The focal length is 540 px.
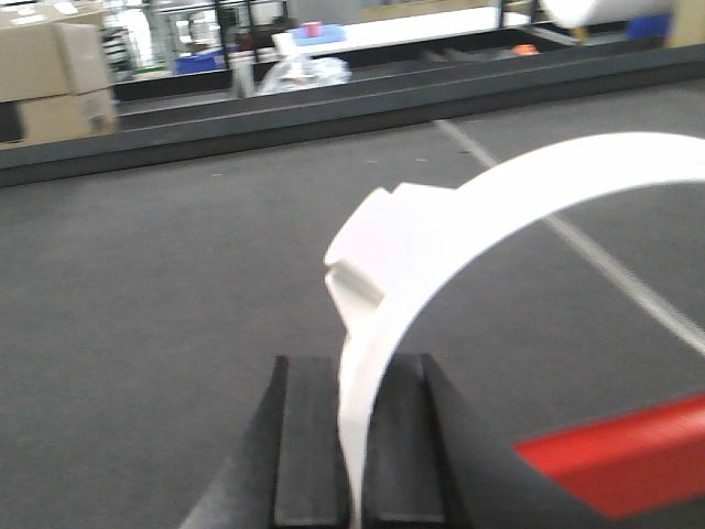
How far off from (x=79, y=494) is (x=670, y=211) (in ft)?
2.764

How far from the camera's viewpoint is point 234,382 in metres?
0.574

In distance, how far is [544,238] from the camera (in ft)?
2.581

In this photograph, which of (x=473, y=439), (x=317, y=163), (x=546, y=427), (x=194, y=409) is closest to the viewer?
(x=473, y=439)

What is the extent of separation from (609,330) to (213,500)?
0.580m

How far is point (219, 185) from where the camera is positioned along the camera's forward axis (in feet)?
3.081

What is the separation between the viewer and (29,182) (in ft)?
3.876

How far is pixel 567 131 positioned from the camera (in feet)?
3.670

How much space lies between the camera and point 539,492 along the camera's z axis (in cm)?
6.9

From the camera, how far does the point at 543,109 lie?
1305mm

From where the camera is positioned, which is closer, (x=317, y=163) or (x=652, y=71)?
(x=317, y=163)

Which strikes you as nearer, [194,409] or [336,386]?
[336,386]

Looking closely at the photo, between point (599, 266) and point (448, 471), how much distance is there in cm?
68.7

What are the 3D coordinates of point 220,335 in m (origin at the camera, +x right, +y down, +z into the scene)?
(-0.157, 0.107, 0.660)

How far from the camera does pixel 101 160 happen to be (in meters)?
1.169

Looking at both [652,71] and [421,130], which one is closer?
[421,130]

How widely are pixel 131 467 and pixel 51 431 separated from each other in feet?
0.344

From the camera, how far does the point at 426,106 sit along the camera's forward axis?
1271 millimetres

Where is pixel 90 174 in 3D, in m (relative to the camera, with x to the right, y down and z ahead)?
(-0.546, -0.151, 1.160)

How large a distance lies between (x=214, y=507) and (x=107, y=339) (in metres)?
0.669

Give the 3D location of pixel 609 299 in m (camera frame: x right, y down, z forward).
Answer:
(0.291, 0.059, 0.623)

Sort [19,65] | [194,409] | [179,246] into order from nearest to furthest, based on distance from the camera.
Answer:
1. [194,409]
2. [179,246]
3. [19,65]

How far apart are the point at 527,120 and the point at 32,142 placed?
1.112 meters
